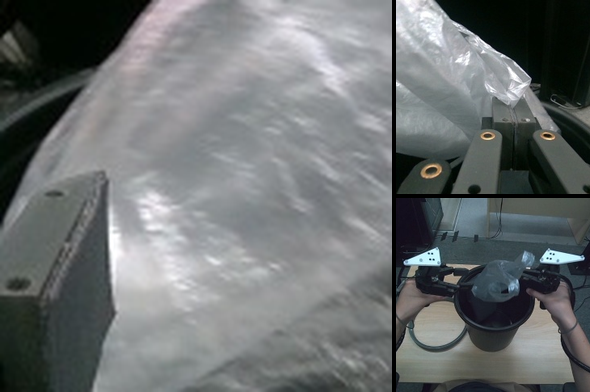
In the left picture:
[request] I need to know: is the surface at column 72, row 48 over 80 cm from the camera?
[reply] Yes.
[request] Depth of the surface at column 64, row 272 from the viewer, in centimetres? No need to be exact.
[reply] 8 cm.
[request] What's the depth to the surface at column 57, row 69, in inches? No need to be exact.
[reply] 72 in.
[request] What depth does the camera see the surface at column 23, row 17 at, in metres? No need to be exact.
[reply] 1.78 m.
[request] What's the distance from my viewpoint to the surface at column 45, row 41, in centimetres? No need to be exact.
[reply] 178 cm.
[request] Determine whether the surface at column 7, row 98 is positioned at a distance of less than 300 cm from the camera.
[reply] Yes.
